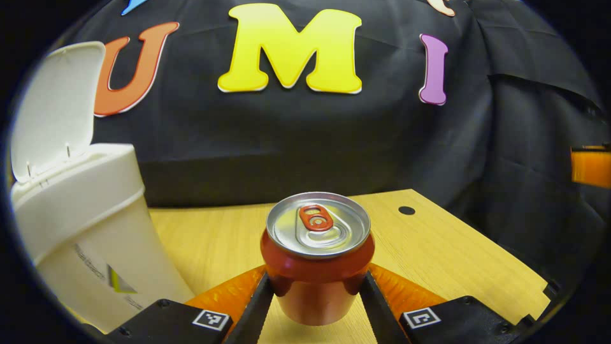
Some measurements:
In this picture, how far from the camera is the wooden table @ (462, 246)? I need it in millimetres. 371 millimetres.
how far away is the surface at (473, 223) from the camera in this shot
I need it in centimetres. 67.6 centimetres.
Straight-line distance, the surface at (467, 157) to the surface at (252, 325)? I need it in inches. 34.6 inches.
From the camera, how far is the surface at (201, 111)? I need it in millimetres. 415 millimetres.
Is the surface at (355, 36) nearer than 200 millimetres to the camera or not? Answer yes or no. No.
